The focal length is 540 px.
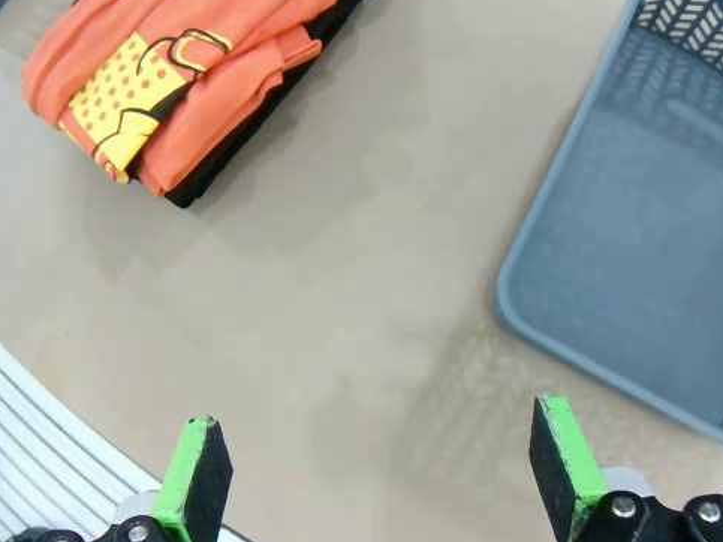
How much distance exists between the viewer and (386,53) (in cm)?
40.7

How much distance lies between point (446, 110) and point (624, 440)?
0.276 meters

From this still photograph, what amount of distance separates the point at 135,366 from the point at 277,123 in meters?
0.216

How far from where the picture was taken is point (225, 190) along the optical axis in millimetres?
405

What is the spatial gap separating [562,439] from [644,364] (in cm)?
28.6

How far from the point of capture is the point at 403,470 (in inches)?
14.15

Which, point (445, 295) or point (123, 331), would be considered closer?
point (445, 295)

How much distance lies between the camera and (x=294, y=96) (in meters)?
0.410

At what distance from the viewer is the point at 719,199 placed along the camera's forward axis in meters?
0.356

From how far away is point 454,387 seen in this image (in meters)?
0.364

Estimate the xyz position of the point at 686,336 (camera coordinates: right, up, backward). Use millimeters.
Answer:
(235, -47, -345)

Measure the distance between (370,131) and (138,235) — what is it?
19.9 centimetres

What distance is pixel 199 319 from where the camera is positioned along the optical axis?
39.2 centimetres

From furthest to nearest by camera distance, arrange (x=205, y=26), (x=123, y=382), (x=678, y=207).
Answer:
(x=123, y=382), (x=678, y=207), (x=205, y=26)

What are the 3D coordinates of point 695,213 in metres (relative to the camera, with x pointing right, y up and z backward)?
(0.251, 0.045, -0.357)

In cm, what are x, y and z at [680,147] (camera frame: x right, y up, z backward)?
(24.5, 9.8, -36.5)

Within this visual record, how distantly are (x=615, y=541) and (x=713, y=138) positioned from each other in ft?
1.314

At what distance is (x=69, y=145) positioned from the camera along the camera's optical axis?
43.2 centimetres

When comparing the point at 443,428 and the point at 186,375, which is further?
the point at 186,375

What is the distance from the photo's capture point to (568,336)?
356 millimetres

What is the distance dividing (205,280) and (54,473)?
0.367m

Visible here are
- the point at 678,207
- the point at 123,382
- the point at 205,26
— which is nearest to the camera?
the point at 205,26

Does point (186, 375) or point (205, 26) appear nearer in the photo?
point (205, 26)
